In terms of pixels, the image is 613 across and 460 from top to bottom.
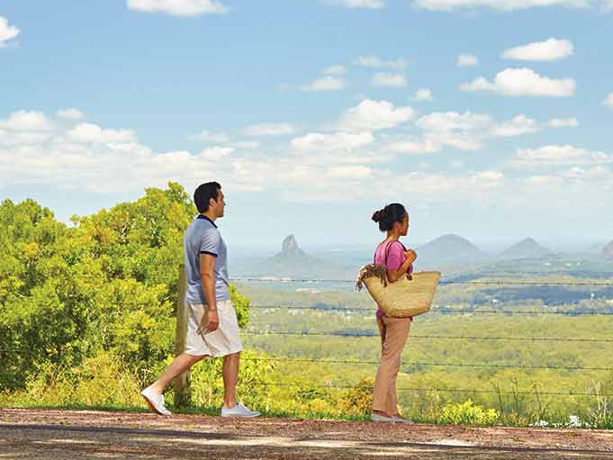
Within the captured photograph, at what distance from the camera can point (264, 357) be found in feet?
166

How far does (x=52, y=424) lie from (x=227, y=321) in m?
1.55

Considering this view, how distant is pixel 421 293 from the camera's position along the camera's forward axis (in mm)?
11404

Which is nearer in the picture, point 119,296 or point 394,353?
point 394,353

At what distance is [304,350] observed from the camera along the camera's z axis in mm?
53474

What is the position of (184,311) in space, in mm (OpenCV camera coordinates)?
(-1035, 699, 13002)

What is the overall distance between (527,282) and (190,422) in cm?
511

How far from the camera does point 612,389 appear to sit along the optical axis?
1287 cm

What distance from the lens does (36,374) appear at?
167 feet

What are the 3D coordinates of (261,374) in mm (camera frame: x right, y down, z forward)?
(-1482, 4841, 50292)

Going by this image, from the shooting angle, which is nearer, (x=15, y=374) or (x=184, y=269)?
(x=184, y=269)

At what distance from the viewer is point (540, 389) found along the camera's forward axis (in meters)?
14.0

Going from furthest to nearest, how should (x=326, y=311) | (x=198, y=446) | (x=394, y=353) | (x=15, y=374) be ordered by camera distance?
(x=15, y=374)
(x=326, y=311)
(x=394, y=353)
(x=198, y=446)

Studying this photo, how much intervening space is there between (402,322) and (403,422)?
99 cm

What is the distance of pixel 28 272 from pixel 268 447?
47739mm

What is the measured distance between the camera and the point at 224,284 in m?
11.9

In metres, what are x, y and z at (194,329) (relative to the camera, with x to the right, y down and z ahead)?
(-0.87, 0.79, 11.95)

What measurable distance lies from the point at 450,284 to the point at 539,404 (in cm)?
164

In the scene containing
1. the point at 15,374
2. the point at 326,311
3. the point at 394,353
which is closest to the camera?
the point at 394,353

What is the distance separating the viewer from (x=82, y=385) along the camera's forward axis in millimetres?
21752

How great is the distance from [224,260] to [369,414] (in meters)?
1.93

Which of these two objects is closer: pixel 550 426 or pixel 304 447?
pixel 304 447

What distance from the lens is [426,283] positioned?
11400mm
